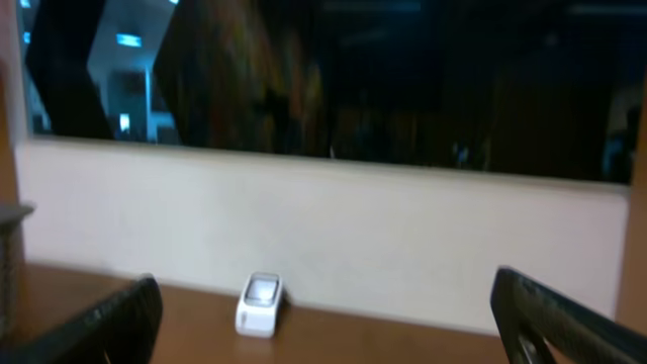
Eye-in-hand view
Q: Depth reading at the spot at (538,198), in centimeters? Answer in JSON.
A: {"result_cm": 72.8}
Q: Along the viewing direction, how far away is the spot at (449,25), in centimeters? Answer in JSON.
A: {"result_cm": 71.7}
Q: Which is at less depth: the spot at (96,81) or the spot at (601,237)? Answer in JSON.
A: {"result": "spot at (601,237)"}
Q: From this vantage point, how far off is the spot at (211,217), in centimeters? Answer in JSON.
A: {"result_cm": 86.3}
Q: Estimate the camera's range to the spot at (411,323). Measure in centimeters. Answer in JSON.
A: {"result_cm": 81.6}
